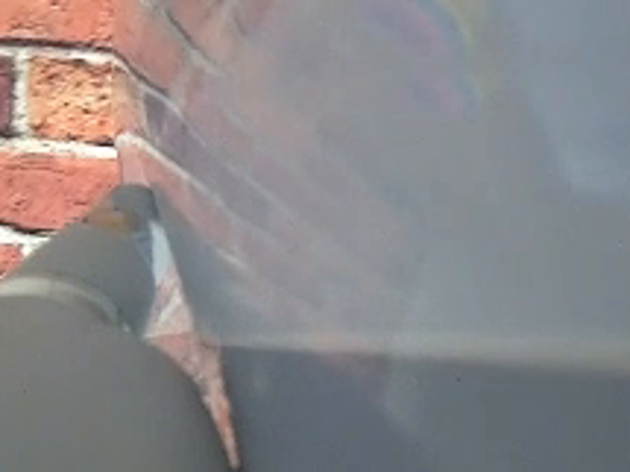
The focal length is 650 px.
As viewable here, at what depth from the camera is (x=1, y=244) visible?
53.0cm

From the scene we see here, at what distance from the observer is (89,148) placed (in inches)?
20.42

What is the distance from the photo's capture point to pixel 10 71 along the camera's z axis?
518 mm

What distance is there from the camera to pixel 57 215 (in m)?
0.53

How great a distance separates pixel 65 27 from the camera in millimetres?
512

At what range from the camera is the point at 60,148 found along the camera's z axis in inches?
20.49
